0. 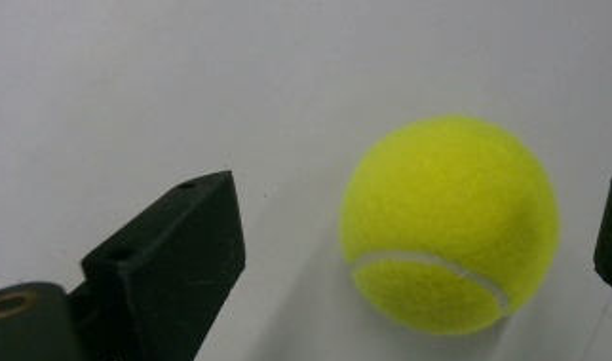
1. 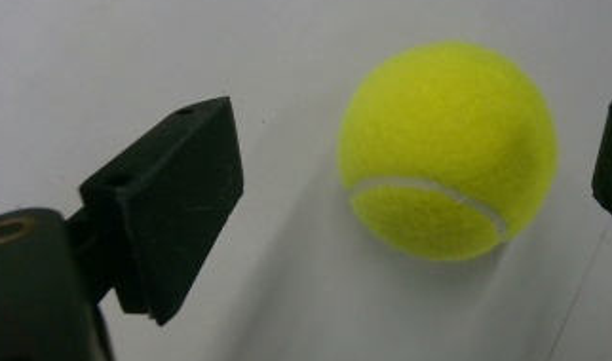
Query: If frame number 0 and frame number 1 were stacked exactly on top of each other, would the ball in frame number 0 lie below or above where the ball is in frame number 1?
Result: below
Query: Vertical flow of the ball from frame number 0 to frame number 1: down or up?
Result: up
